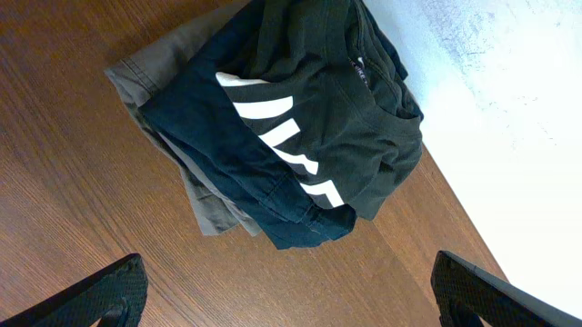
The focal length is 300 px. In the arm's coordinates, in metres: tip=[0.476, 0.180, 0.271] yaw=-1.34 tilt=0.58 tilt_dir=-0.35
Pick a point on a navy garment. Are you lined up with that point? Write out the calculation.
Navy garment: at (191, 113)
Where the gripper would land: (214, 198)
Gap right in the image: about -0.027 m
Gap up in the image: about 0.086 m
Image right, in the arm's axes = (cos(yaw), sin(yaw)) = (cos(-1.34), sin(-1.34)) = (0.229, -0.973)
Image up, in the arm's axes = (-sin(yaw), cos(yaw)) = (0.973, 0.229)
Move = gap right * image right + gap up * image up = -0.027 * (0.229, -0.973) + 0.086 * (0.973, 0.229) = (0.077, 0.046) m
Target = tip + move = (0.476, 0.180) + (0.077, 0.046) = (0.553, 0.226) m
Distance to move = sqrt(0.077^2 + 0.046^2) = 0.090 m
Lined up (within 0.02 m)? 0.090 >= 0.02, so no
